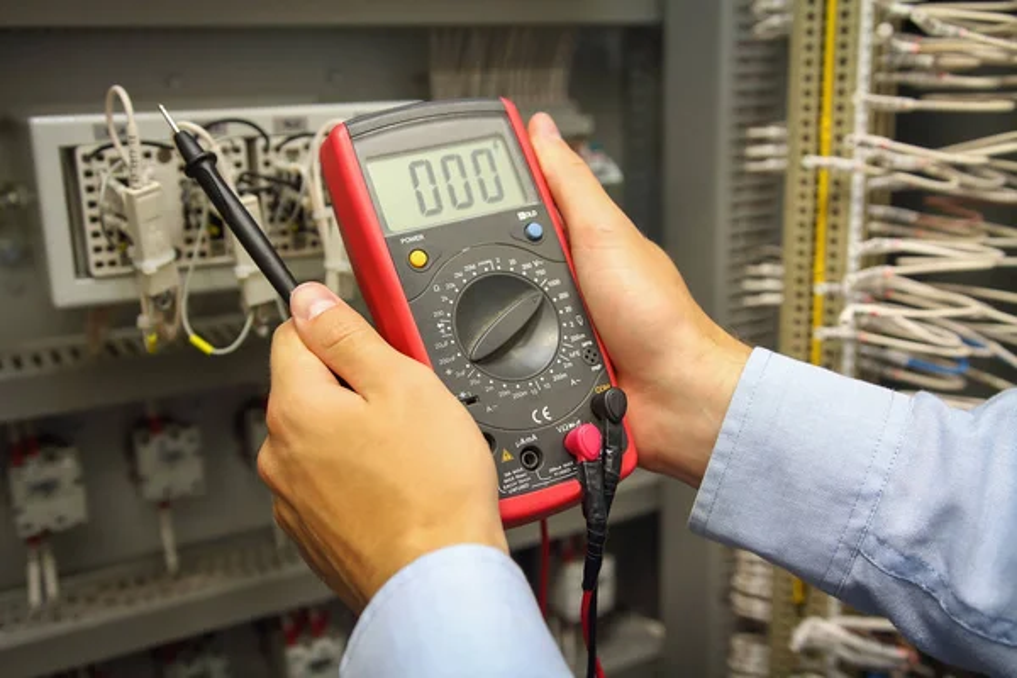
Measure longest side of the digital multimeter. Measure in centimetres.
Around 19.2 cm.
I need the width of the digital multimeter. Measure in centimetres.
Around 9.2 cm.
Give your best guess for how wide the shirt cuff @ column 800, row 466 is. Measure in centimetres.
Around 7.8 cm.
How far should the jaws open to grab the black test lead @ column 231, row 209, in centimetres?
Around 1.1 cm.
